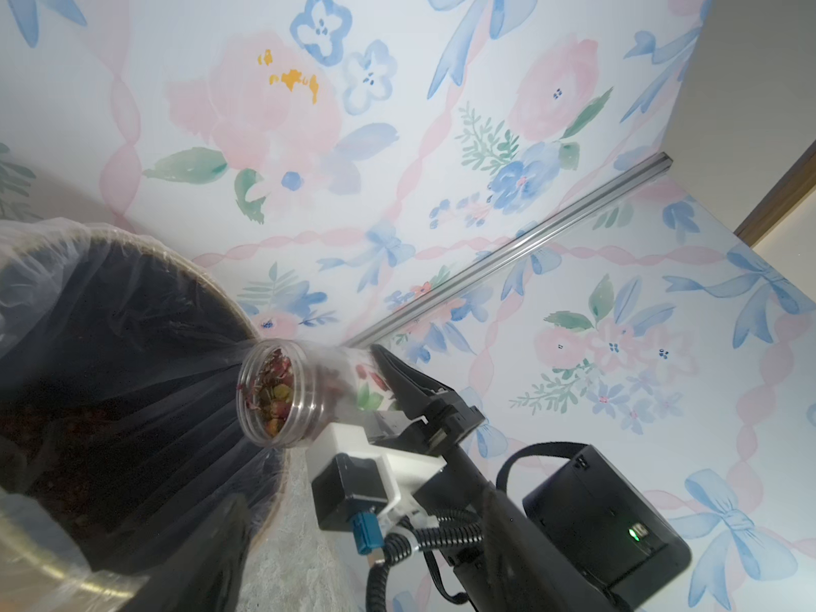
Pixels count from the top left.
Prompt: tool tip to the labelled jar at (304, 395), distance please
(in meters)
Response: ~0.115 m

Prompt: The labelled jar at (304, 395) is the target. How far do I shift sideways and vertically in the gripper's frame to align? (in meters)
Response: left 0.038 m and down 0.046 m

